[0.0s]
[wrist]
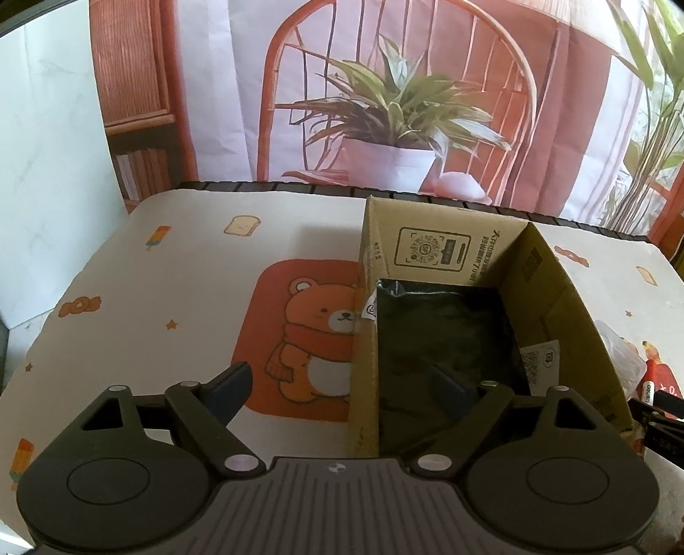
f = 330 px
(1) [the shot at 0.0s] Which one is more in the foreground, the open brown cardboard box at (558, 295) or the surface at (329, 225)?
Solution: open brown cardboard box at (558, 295)
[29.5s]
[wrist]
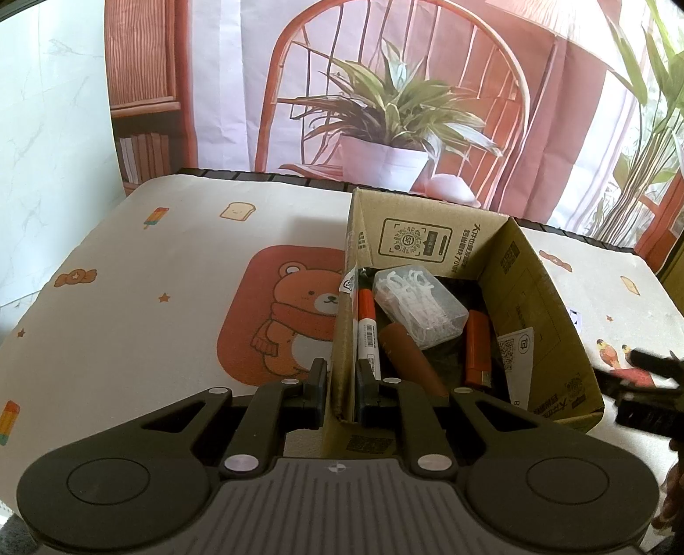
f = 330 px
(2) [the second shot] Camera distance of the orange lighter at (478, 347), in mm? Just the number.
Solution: 254
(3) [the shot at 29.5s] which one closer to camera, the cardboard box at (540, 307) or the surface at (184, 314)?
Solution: cardboard box at (540, 307)
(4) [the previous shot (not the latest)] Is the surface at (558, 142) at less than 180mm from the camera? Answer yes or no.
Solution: no
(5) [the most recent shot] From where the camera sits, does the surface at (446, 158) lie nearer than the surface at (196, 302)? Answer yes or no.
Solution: no
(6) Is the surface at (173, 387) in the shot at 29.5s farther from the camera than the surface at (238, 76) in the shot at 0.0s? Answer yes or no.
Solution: no
